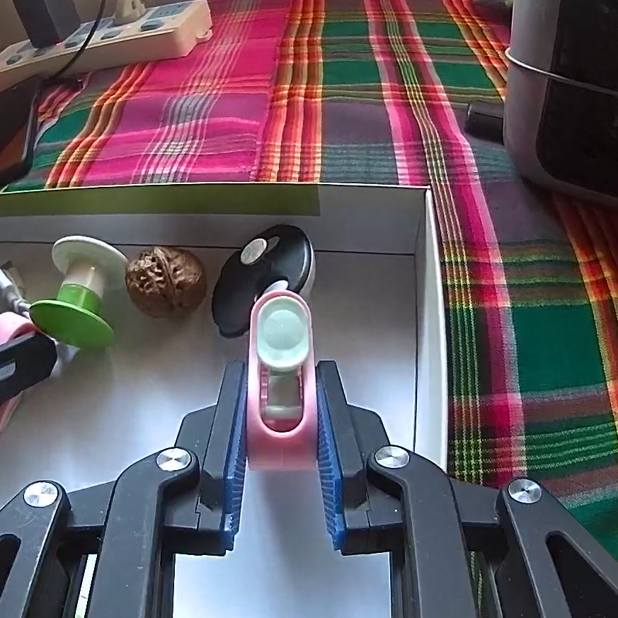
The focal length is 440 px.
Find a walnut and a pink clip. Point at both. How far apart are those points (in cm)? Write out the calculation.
Walnut: at (166, 284), depth ≈ 14.4 cm
Pink clip: at (280, 351), depth ≈ 11.5 cm
Offset across the image ≈ 4.2 cm
Depth offset = 14.4 - 11.5 = 2.9 cm
Total distance = sqrt(offset across the image^2 + depth offset^2) = sqrt(4.2^2 + 2.9^2) = 5.1 cm
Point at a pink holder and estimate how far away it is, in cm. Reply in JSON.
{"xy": [280, 447], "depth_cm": 10.0}
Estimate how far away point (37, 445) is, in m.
0.133
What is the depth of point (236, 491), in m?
0.076
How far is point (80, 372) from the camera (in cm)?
15.0
